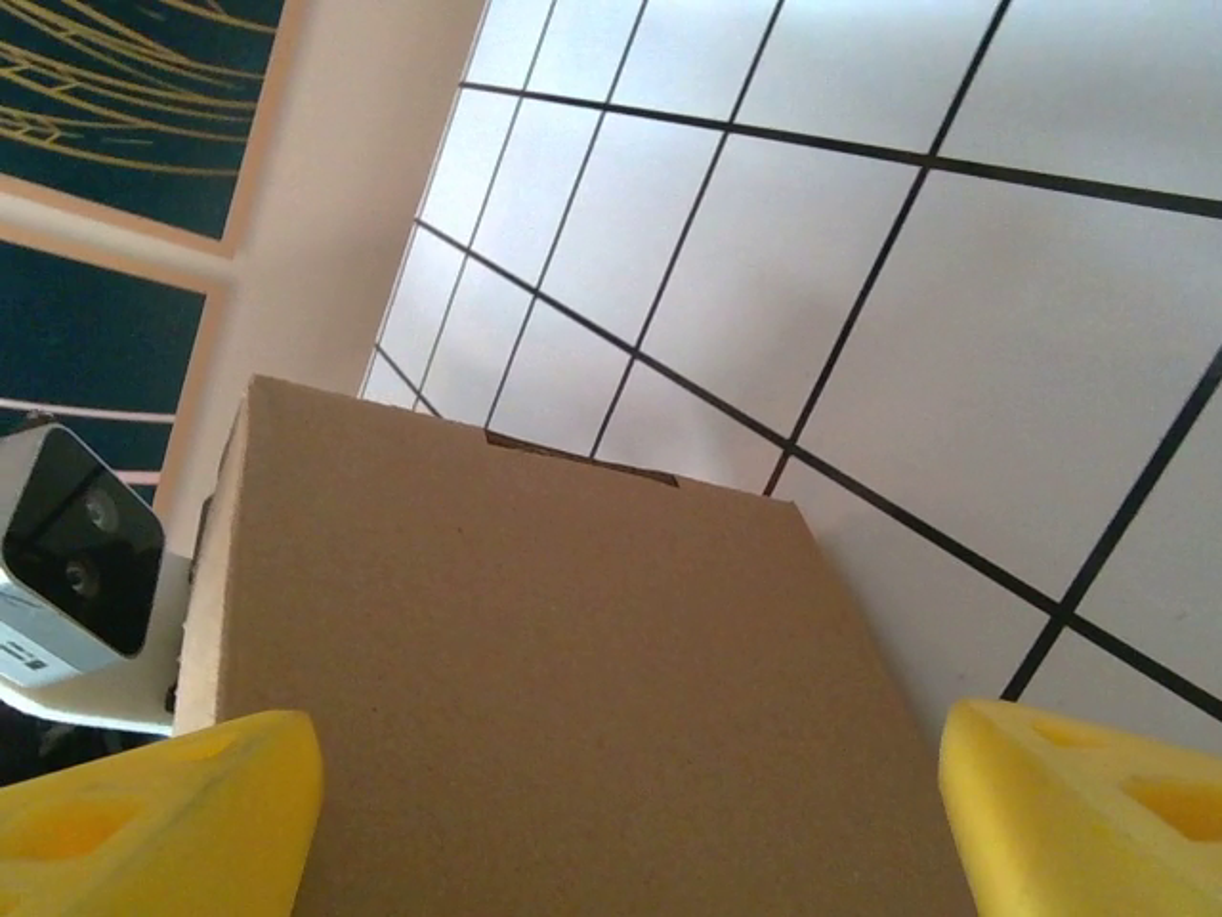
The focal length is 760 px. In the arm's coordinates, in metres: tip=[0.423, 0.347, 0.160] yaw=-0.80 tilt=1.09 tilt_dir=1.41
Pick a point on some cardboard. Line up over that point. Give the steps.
Cardboard: pixel (596, 688)
Going straight down, the gripper lands at: (1074, 727)
Gap right in the image ~ -0.045 m
Gap up in the image ~ 0.009 m
Image right, in the arm's axes = (cos(yaw), sin(yaw)) = (cos(-0.80), sin(-0.80)) = (0.697, -0.717)
Image up, in the arm's axes = (-sin(yaw), cos(yaw)) = (0.717, 0.697)
Move = gap right * image right + gap up * image up = -0.045 * (0.697, -0.717) + 0.009 * (0.717, 0.697) = (-0.025, 0.039) m
Goal = tip + move = (0.423, 0.347) + (-0.025, 0.039) = (0.398, 0.386) m
Length of the move = sqrt((-0.025)**2 + 0.039**2) = 0.046 m
Lined up before the move (within 0.02 m)? 0.046 >= 0.02, so no
